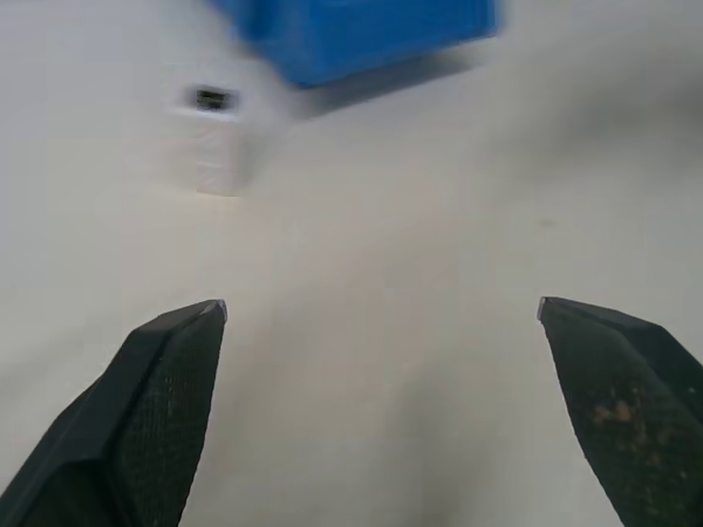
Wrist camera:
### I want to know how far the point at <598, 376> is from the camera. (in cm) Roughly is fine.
Depth: 8 cm.

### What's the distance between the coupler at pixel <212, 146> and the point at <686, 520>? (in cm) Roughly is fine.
Close to 17 cm.

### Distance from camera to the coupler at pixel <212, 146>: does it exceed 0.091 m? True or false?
True

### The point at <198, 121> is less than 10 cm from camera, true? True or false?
False

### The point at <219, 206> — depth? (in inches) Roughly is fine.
About 7 in.

